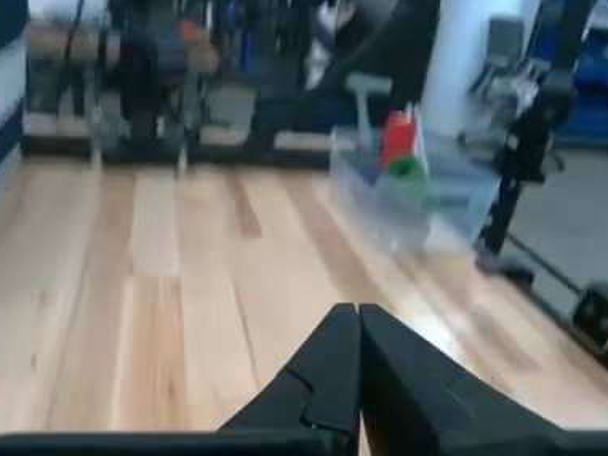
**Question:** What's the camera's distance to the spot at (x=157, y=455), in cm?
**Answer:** 3.4

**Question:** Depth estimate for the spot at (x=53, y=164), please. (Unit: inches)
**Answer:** 25.6

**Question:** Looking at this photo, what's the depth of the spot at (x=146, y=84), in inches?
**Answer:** 26.2

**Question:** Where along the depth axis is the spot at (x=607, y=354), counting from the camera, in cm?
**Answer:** 40.6

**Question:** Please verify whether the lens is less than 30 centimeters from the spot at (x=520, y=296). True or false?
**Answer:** false

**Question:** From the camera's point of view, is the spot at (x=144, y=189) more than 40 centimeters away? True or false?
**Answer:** true

